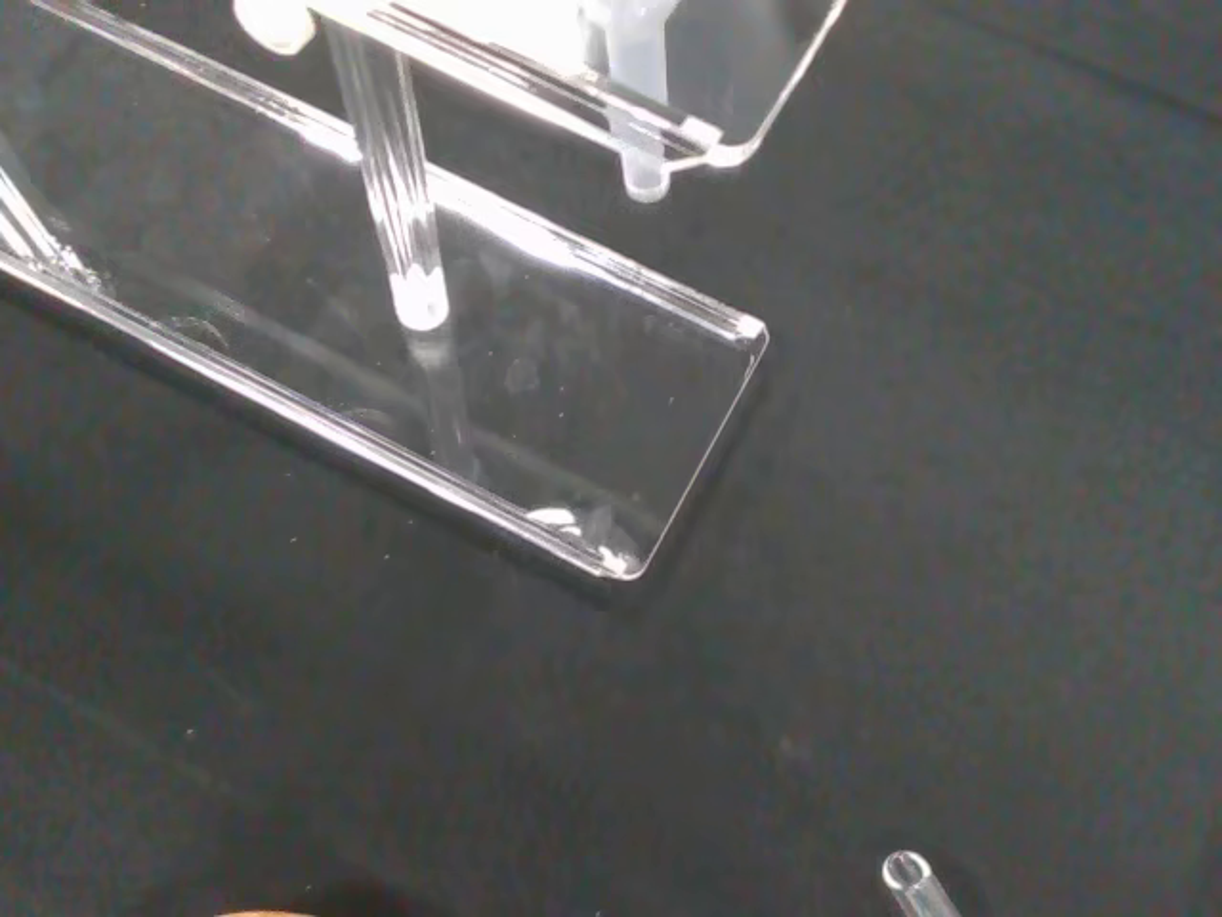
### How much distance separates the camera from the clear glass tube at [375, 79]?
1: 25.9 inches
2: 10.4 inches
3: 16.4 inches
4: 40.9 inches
2

